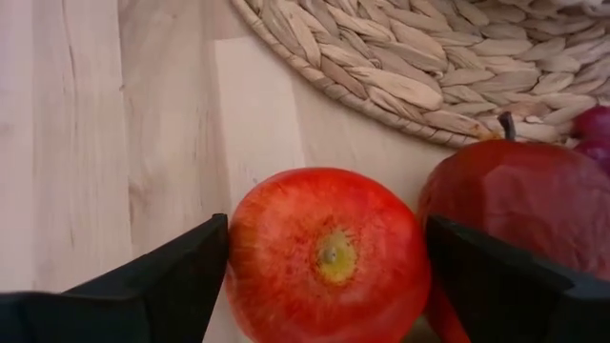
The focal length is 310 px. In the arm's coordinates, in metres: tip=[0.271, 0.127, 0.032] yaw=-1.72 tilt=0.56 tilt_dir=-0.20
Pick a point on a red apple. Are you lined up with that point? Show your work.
Red apple: at (329, 268)
Spot straight below the gripper: (332, 226)
Gap right in the image ~ -0.002 m
Gap up in the image ~ -0.013 m
Image right, in the arm's axes = (cos(yaw), sin(yaw)) = (cos(-1.72), sin(-1.72)) = (-0.149, -0.989)
Image up, in the arm's axes = (-sin(yaw), cos(yaw)) = (0.989, -0.149)
Move = gap right * image right + gap up * image up = -0.002 * (-0.149, -0.989) + (-0.013) * (0.989, -0.149) = (-0.013, 0.004) m
New position = tip + move = (0.271, 0.127) + (-0.013, 0.004) = (0.258, 0.131) m
Length of the move = sqrt((-0.013)**2 + 0.004**2) = 0.014 m
Lined up (within 0.02 m)? 0.014 < 0.02, so yes
